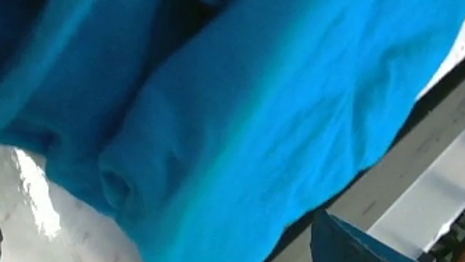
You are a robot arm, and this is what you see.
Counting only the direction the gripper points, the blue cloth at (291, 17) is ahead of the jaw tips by 3 centimeters.
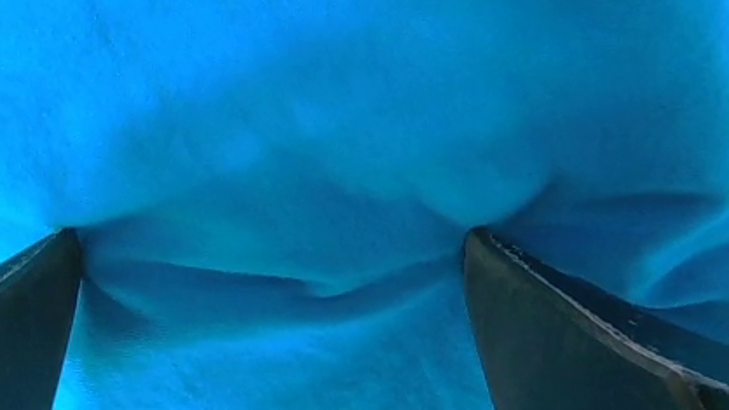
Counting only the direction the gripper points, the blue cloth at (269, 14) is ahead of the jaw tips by 1 centimeter.
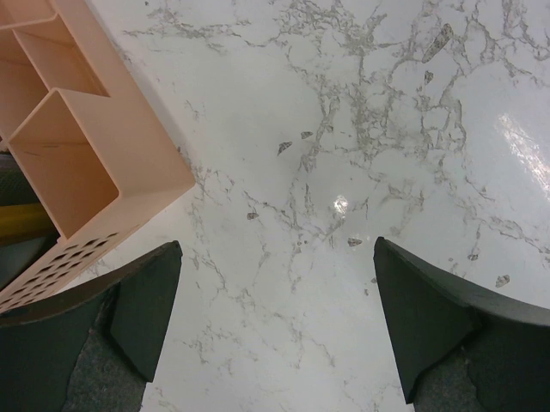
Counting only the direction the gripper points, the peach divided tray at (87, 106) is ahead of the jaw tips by 11 centimeters.
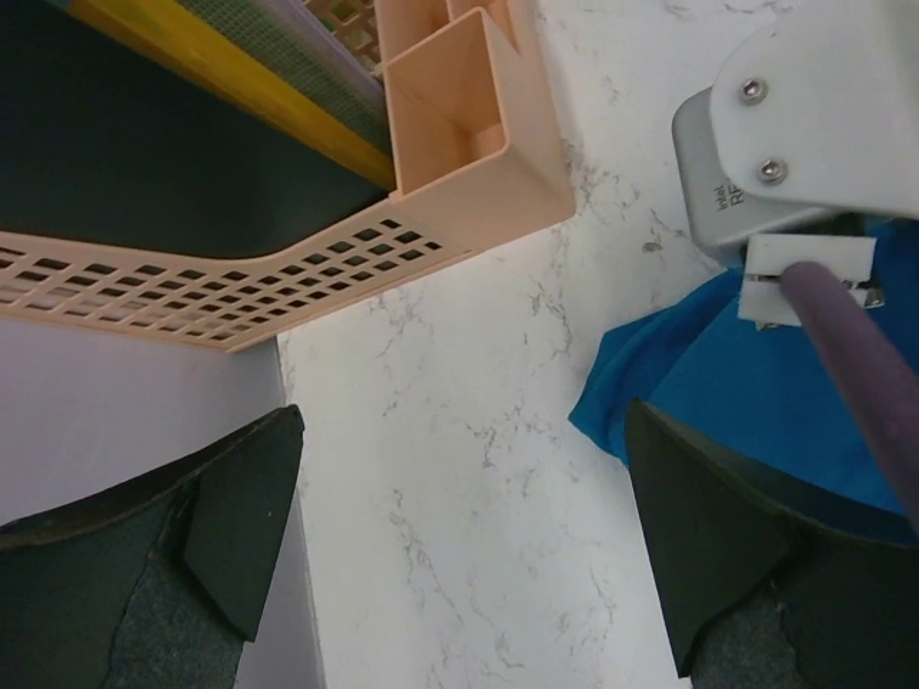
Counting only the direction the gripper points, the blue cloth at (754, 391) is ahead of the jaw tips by 6 centimeters.
